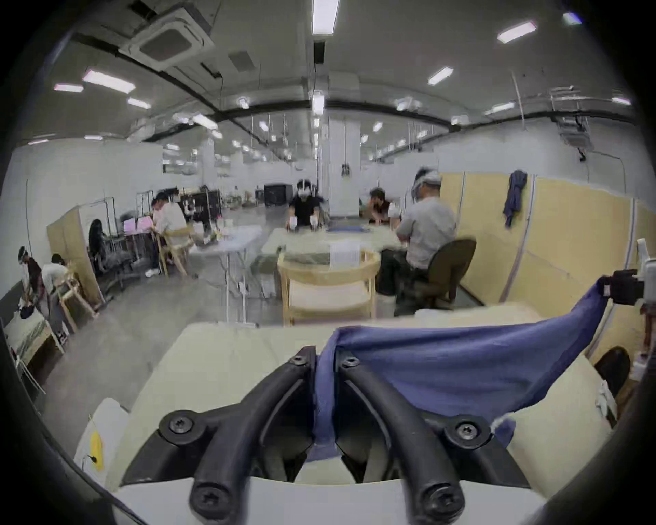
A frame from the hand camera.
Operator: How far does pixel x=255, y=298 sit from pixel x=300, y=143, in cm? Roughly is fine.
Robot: Somewhere around 629 cm.
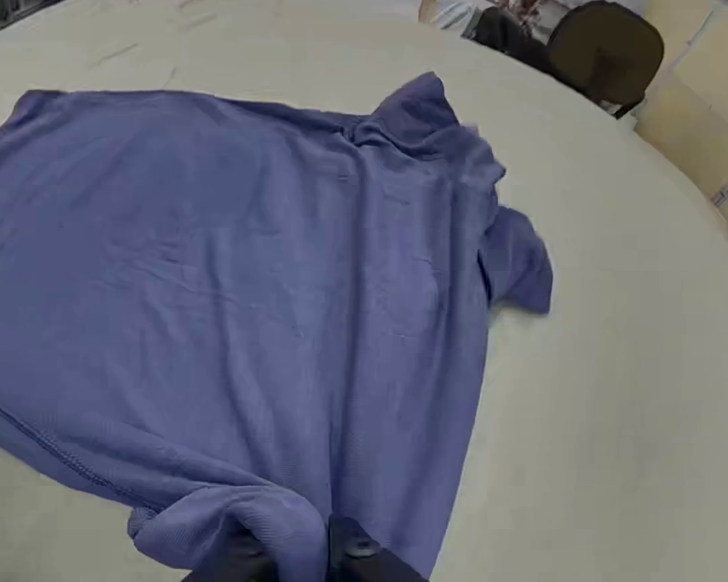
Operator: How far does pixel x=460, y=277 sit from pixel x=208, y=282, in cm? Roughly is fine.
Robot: Somewhere around 15 cm.
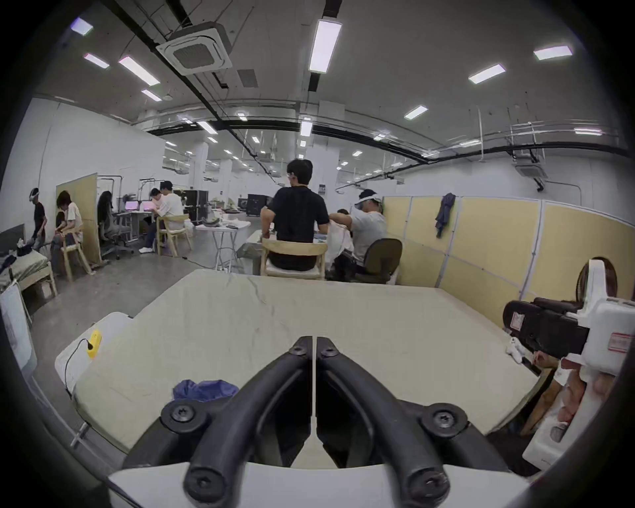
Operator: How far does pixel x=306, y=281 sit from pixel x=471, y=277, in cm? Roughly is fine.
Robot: Somewhere around 154 cm.
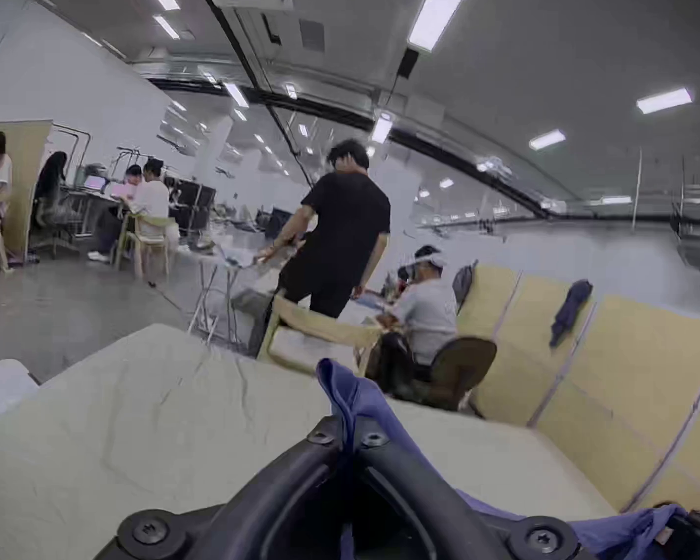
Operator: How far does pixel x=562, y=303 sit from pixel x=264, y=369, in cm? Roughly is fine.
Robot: Somewhere around 208 cm.
